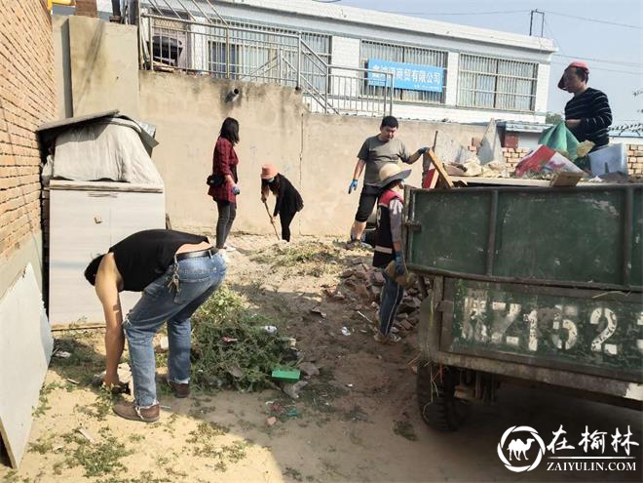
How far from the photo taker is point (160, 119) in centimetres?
831

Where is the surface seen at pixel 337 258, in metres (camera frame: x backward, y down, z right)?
(-6.77, 0.22, 0.21)

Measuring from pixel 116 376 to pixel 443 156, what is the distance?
3.33 meters

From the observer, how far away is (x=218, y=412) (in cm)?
361

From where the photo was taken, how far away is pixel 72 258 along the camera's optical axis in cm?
474

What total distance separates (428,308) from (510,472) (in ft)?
3.80

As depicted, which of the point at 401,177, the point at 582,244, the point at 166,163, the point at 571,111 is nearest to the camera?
the point at 582,244

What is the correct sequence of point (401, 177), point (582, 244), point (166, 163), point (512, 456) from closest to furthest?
point (582, 244) < point (512, 456) < point (401, 177) < point (166, 163)

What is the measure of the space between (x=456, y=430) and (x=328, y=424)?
90cm

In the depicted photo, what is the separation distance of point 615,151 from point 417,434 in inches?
121

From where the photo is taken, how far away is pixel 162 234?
3.30m

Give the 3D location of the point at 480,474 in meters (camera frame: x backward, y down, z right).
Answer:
(-3.16, 1.45, 0.99)

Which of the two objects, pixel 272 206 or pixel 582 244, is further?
pixel 272 206

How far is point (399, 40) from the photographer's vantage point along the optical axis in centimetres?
1731

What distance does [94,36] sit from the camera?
7328 mm

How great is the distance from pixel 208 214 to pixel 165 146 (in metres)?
1.31

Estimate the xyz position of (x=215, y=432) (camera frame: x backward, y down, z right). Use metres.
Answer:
(-3.34, 1.25, -0.69)

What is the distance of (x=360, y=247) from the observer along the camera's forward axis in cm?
730

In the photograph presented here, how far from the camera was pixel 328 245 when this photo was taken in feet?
24.4

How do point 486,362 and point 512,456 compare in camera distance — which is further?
point 512,456

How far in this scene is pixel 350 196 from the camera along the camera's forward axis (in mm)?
9914

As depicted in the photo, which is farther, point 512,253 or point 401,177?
point 401,177

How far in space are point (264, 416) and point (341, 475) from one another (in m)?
0.79
